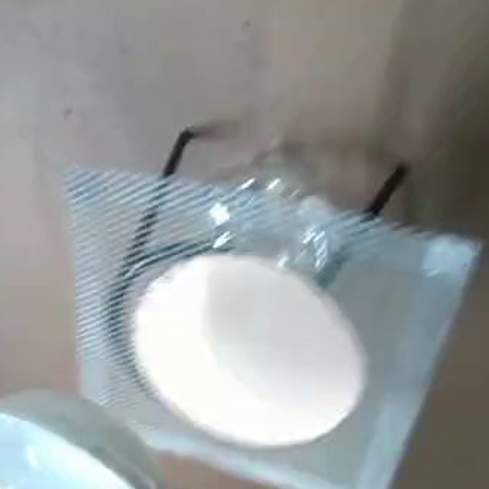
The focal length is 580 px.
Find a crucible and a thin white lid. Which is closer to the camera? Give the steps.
Crucible: pixel (246, 347), depth ≈ 20.0 cm
Thin white lid: pixel (54, 463), depth ≈ 16.7 cm
Compare the depths: 16.7 < 20.0
Closer to the camera: thin white lid
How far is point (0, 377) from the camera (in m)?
0.467
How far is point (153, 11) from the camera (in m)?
0.271
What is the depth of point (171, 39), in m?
0.275
